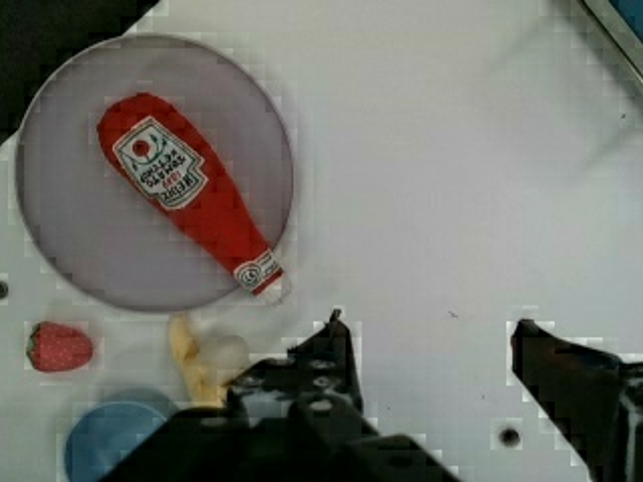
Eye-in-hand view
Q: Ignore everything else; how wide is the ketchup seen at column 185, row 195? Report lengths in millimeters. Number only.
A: 61
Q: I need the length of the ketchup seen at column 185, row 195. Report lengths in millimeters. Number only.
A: 207
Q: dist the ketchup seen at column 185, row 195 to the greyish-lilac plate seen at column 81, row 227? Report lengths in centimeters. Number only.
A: 10.3
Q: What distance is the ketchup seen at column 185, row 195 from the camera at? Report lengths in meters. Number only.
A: 0.519
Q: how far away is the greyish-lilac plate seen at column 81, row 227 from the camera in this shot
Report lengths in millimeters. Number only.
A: 544
